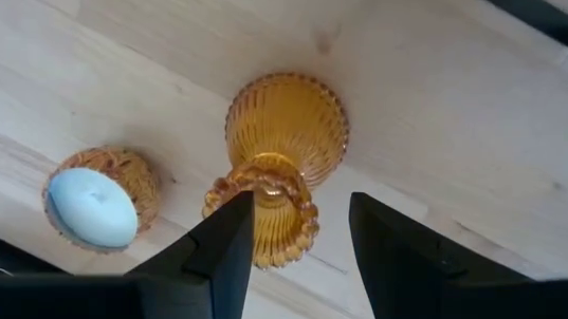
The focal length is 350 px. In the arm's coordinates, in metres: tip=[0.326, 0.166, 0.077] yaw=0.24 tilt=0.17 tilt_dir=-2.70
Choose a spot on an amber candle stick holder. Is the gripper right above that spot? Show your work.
Amber candle stick holder: pixel (286, 119)
Where the gripper would land: (310, 185)
Gap right in the image ≈ -0.015 m
Gap up in the image ≈ 0.012 m
Image right, in the arm's axes = (cos(yaw), sin(yaw)) = (cos(0.24), sin(0.24)) = (0.971, 0.238)
Image up, in the arm's axes = (-sin(yaw), cos(yaw)) = (-0.238, 0.971)
Move = gap right × image right + gap up × image up = -0.015 × (0.971, 0.238) + 0.012 × (-0.238, 0.971) = (-0.017, 0.008) m
New position = tip + move = (0.326, 0.166) + (-0.017, 0.008) = (0.309, 0.174) m
Distance to move = √((-0.017)² + 0.008²) = 0.019 m
Lined up (within 0.02 m)? 0.019 < 0.02, so yes
